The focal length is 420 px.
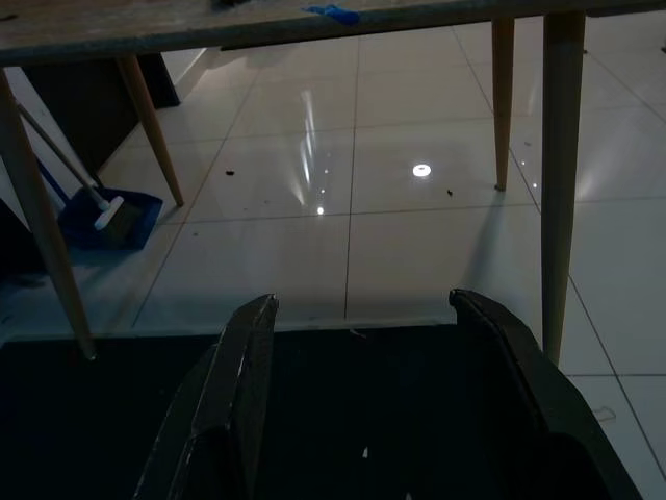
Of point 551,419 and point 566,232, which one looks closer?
point 551,419

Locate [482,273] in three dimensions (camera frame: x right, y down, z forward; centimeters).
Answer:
(37.1, 6.9, 108.7)

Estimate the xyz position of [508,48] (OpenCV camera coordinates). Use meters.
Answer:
(0.381, -0.438, 0.946)

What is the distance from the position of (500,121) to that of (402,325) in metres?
0.585

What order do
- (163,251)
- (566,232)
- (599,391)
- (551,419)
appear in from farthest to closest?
(163,251) > (599,391) > (566,232) > (551,419)

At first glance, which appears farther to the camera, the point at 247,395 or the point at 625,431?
the point at 625,431

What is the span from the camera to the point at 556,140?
593mm

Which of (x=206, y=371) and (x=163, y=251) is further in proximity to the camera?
(x=163, y=251)

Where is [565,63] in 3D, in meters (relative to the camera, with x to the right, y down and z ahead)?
(0.283, -0.227, 0.529)

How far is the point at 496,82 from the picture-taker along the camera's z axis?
3.350ft

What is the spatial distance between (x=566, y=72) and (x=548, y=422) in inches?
23.07

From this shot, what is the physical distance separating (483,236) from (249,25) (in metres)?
0.902

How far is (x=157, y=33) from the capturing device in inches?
19.13

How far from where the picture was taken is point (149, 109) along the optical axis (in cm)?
114.2

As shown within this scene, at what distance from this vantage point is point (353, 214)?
1324 mm

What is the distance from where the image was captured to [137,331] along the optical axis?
1.081m

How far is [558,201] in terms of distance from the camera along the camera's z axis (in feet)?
2.106

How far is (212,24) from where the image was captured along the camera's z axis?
48.0cm

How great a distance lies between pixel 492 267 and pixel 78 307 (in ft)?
3.247

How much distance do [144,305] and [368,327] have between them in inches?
24.11

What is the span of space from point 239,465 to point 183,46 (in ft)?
1.745

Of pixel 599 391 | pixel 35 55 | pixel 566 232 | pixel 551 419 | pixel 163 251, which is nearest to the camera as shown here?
pixel 551 419

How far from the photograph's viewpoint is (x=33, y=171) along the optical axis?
770mm
